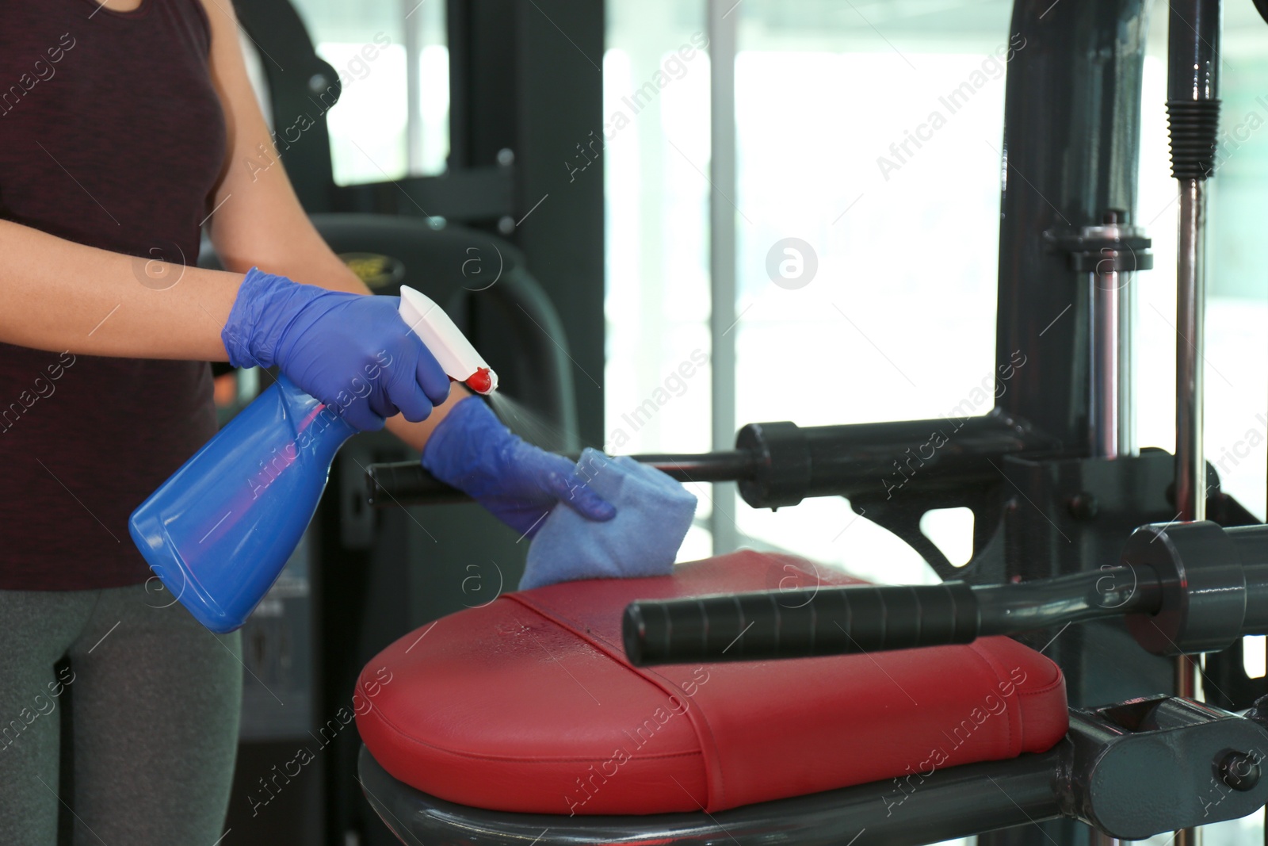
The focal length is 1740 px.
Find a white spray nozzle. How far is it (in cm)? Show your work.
Location: (445, 342)
Edges: (401, 285), (491, 392)
Apparent size = sqrt((491 - 401)^2 + (392 - 285)^2) = 140 px
Real size ≈ 7.5 cm
Depth = focal length * real size / apparent size = 1740 * 7.5 / 140 = 93.2 cm
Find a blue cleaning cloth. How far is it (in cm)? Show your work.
Location: (618, 535)
Edges: (520, 579), (686, 490)
Apparent size = sqrt((686 - 520)^2 + (579 - 490)^2) = 188 px
Real size ≈ 11.9 cm
Depth = focal length * real size / apparent size = 1740 * 11.9 / 188 = 110.1 cm
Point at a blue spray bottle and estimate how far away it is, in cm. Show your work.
Location: (265, 484)
Edges: (162, 579), (448, 317)
Apparent size = sqrt((448 - 162)^2 + (579 - 317)^2) = 388 px
Real size ≈ 21.6 cm
Depth = focal length * real size / apparent size = 1740 * 21.6 / 388 = 96.9 cm
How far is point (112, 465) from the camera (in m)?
1.116
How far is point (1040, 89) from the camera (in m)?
1.111
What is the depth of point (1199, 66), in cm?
99.4
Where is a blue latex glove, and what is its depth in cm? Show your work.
Location: (335, 349)
Edges: (234, 304), (444, 397)
Apparent size = sqrt((444 - 234)^2 + (397 - 304)^2) = 230 px
Real size ≈ 12.6 cm
Depth = focal length * real size / apparent size = 1740 * 12.6 / 230 = 95.3 cm
